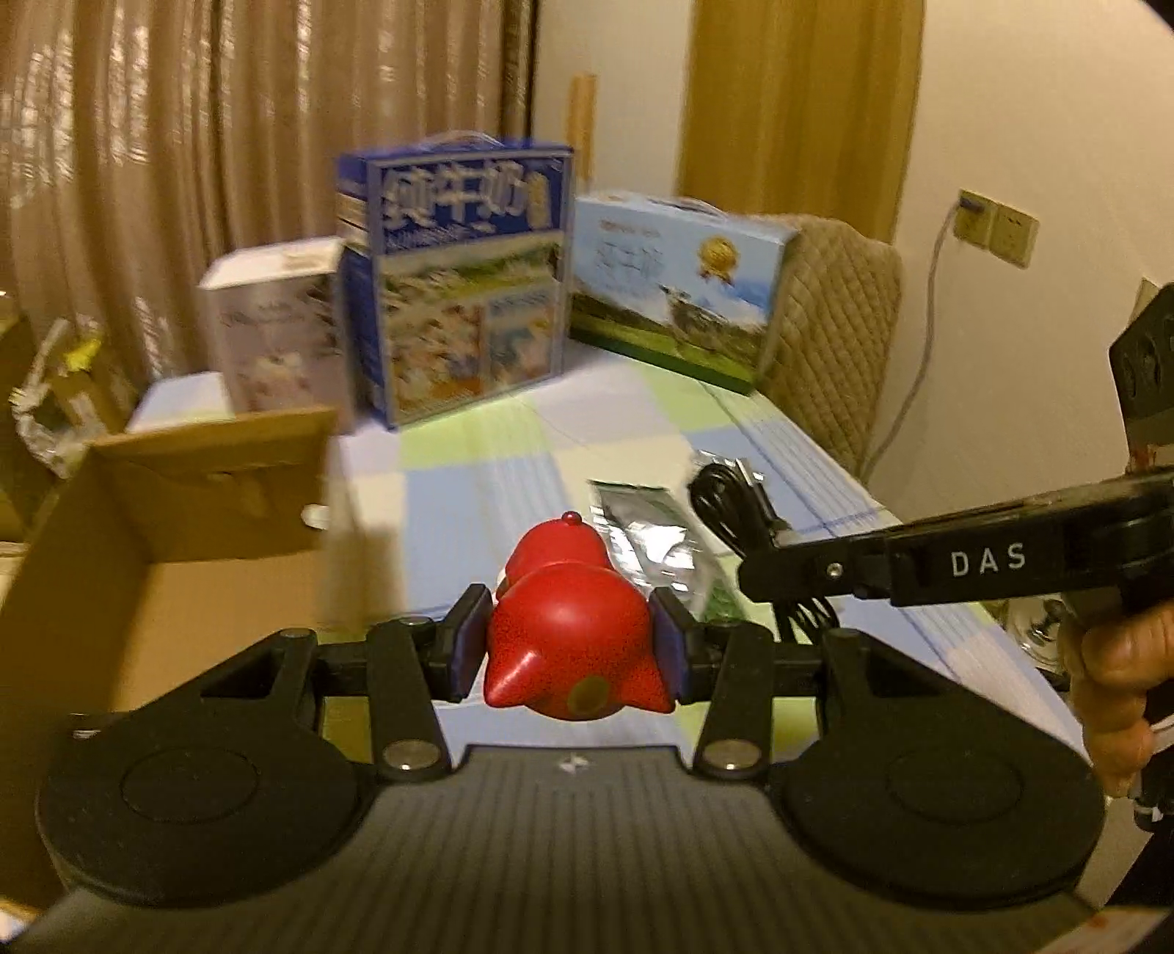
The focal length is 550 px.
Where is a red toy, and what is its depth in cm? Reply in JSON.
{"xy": [569, 627], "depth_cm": 12.5}
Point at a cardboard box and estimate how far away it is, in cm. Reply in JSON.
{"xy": [177, 551], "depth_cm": 36.7}
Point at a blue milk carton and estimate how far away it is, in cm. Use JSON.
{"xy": [454, 233], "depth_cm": 47.9}
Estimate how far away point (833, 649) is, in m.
0.088
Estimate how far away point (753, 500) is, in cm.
19.6
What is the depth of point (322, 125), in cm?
112.5
